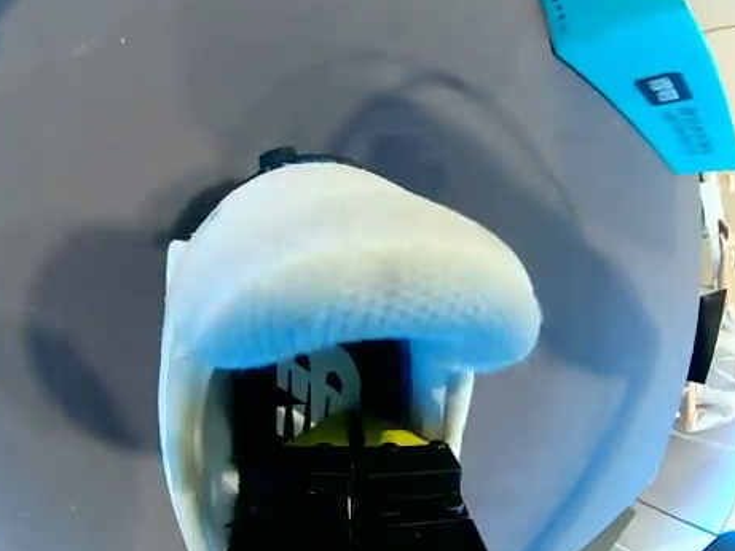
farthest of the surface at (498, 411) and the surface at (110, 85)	surface at (498, 411)
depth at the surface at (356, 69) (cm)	14.7
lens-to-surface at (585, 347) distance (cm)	24.0
